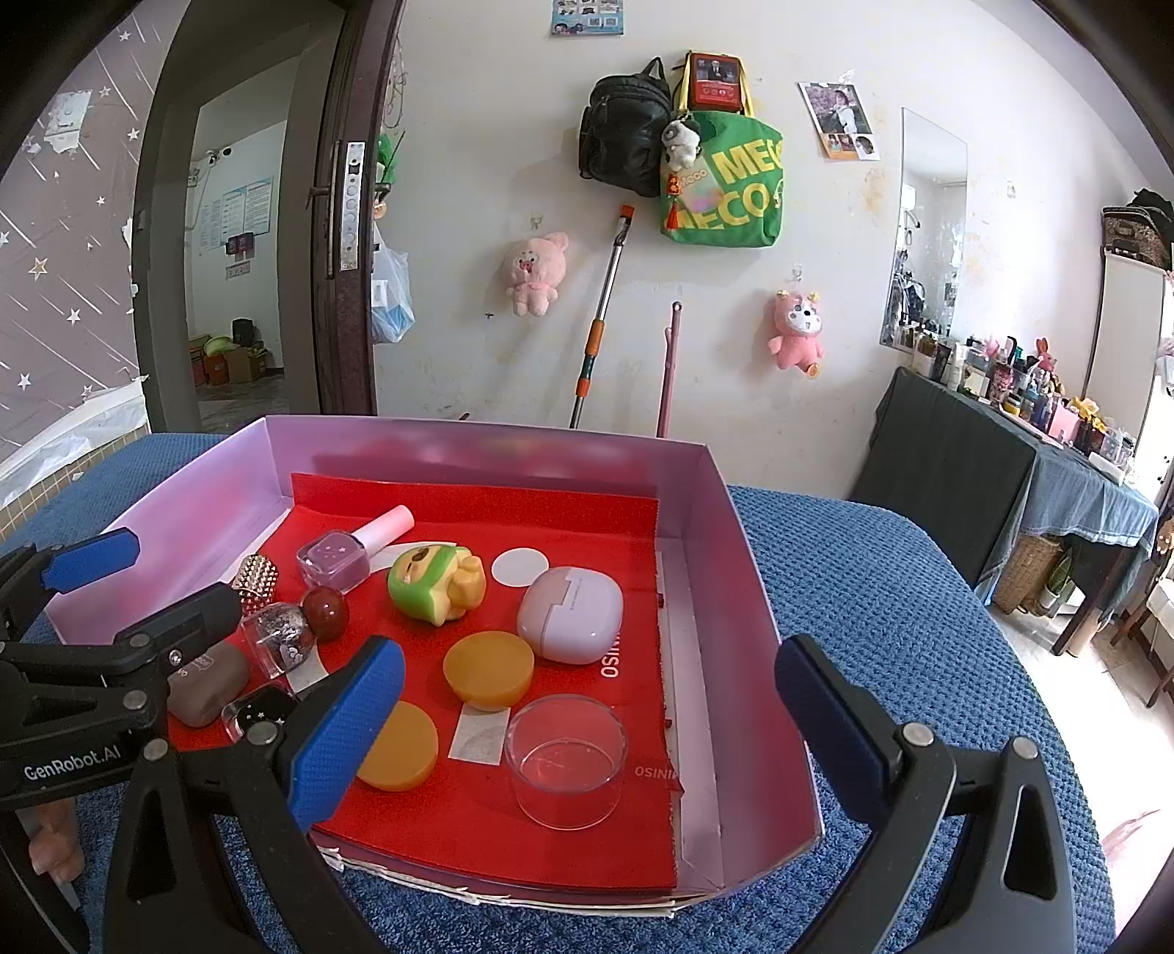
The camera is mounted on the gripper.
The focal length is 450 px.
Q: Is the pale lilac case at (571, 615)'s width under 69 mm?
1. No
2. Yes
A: 2.
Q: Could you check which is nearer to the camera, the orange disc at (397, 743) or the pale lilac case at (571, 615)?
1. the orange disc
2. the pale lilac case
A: 1.
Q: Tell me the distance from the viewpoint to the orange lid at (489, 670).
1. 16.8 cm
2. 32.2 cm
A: 1.
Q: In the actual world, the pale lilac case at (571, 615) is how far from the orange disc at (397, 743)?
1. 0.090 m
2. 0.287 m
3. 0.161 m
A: 1.
